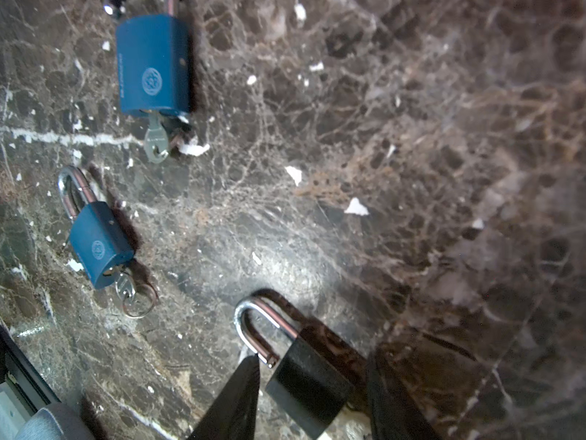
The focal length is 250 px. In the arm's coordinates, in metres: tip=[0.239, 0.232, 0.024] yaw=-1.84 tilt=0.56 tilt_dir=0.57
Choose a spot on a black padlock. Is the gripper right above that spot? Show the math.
Black padlock: at (308, 384)
Spot straight below the gripper: (309, 367)
Offset right in the picture: about 0.001 m
Offset up in the picture: about -0.006 m
Picture right, in the arm's axes = (cos(yaw), sin(yaw)) = (cos(-1.84), sin(-1.84)) = (-0.266, -0.964)
Picture up, in the arm's axes = (-sin(yaw), cos(yaw)) = (0.964, -0.266)
Move = offset right * picture right + offset up * picture up = 0.001 * (-0.266, -0.964) + (-0.006) * (0.964, -0.266) = (-0.006, 0.001) m
Goal = tip + move = (0.239, 0.232) + (-0.006, 0.001) = (0.233, 0.233) m
Distance to move = sqrt((-0.006)^2 + 0.001^2) = 0.006 m
Lined up (within 0.02 m)? 0.006 < 0.02, so yes
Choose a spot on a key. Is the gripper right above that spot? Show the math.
Key: at (125, 285)
Spot straight below the gripper: (309, 367)
Offset right in the picture: about -0.116 m
Offset up in the picture: about 0.016 m
Picture right, in the arm's axes = (cos(yaw), sin(yaw)) = (cos(-1.84), sin(-1.84)) = (-0.266, -0.964)
Picture up, in the arm's axes = (-sin(yaw), cos(yaw)) = (0.964, -0.266)
Move = offset right * picture right + offset up * picture up = -0.116 * (-0.266, -0.964) + 0.016 * (0.964, -0.266) = (0.046, 0.108) m
Goal = tip + move = (0.239, 0.232) + (0.046, 0.108) = (0.285, 0.340) m
Distance to move = sqrt(0.046^2 + 0.108^2) = 0.117 m
Lined up (within 0.02 m)? 0.117 >= 0.02, so no
